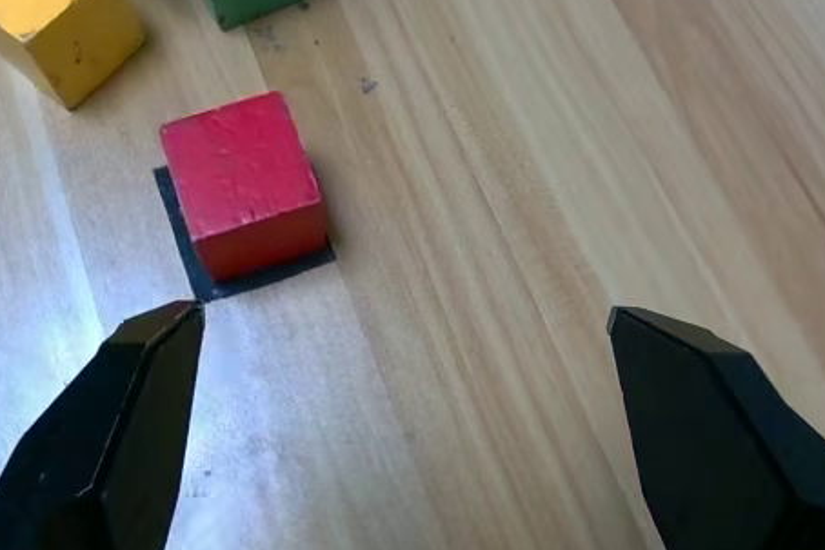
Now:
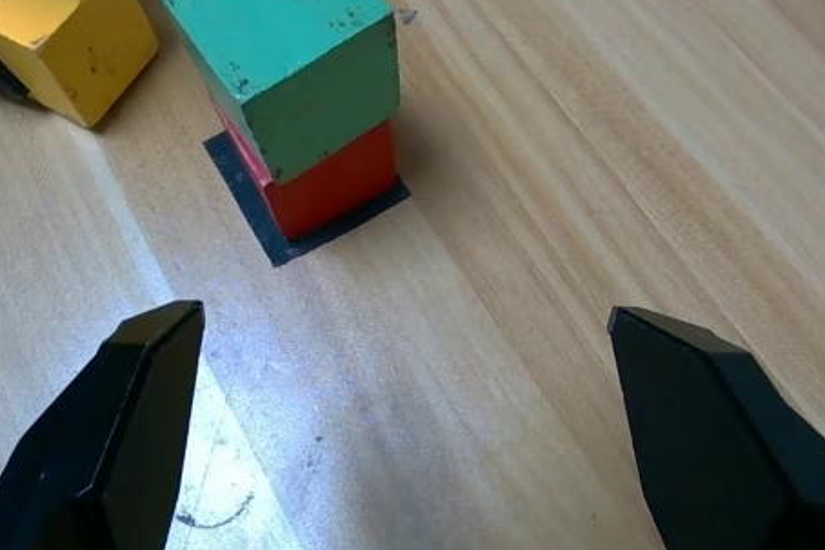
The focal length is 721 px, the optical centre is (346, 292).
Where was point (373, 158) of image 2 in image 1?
[303, 227]
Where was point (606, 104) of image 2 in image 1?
[529, 208]
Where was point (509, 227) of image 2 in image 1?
[418, 307]
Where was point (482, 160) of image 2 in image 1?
[407, 239]
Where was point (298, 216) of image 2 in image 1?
[227, 261]
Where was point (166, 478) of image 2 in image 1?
on the gripper
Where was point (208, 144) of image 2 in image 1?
[156, 171]
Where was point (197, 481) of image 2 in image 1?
hidden
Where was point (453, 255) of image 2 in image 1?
[363, 323]
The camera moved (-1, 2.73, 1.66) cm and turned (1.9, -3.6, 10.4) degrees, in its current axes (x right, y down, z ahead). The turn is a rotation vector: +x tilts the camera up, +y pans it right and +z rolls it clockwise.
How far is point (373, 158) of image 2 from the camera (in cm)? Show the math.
In image 1: (303, 227)
Lens distortion: small
With the camera's turn undone = (303, 227) rotated by (-1.9, 3.6, -10.4) degrees = (339, 256)
Disparity in y = 256 − 158 = 98 px
Pixels from centre = 256 − 292 = -36 px
Depth = (focal length × move down − pixels from centre × move ahead) / disparity = (721 × 2.73 − (-36) × 1.66) / 98 = (1968.33 − (-59.76)) / 98 = 2028.09 / 98 = 20.7 cm
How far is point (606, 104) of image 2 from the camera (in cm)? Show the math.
In image 1: (529, 208)
Lens distortion: small
With the camera's turn undone = (529, 208) rotated by (-1.9, 3.6, -10.4) degrees = (561, 195)
Disparity in y = 195 − 104 = 91 px
Pixels from centre = 195 − 292 = -97 px
Depth = (focal length × move down − pixels from centre × move ahead) / disparity = (721 × 2.73 − (-97) × 1.66) / 91 = (1968.33 − (-161.02)) / 91 = 2129.35 / 91 = 23.4 cm
